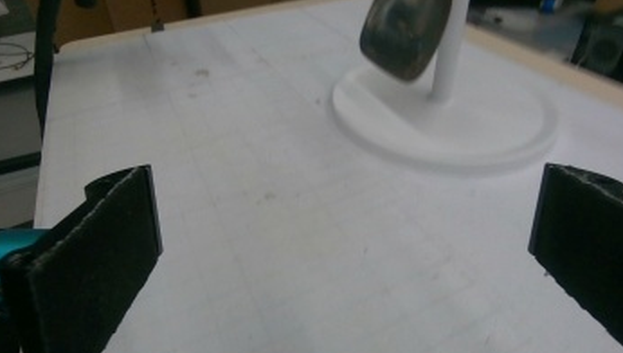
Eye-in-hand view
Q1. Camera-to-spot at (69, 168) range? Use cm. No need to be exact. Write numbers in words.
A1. thirty-three centimetres

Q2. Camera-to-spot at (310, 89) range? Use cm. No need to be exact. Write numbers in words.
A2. forty-two centimetres

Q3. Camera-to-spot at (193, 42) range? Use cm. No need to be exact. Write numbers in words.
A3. fifty-four centimetres

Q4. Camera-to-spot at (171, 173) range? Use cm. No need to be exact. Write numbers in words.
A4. thirty-two centimetres

